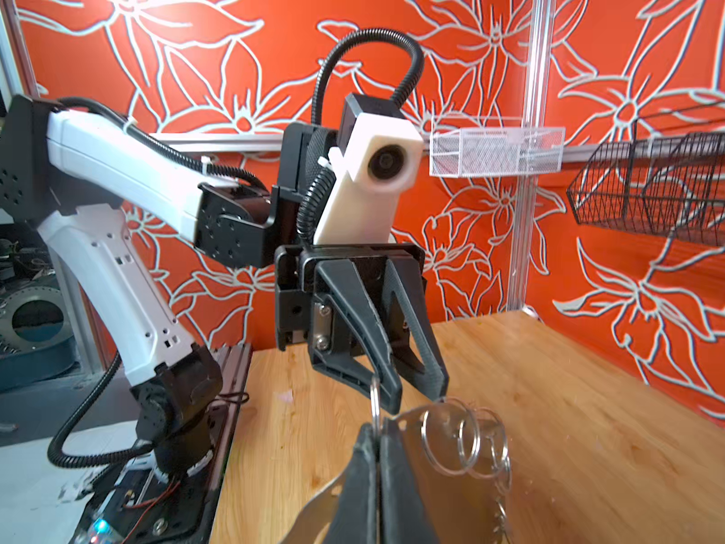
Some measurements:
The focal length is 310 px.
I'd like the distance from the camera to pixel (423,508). 6.4 cm
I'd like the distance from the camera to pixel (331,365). 18.0 cm
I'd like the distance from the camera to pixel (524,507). 35.3 cm
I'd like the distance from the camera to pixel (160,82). 58.7 cm
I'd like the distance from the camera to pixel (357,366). 17.6 cm
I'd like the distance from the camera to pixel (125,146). 30.4 cm
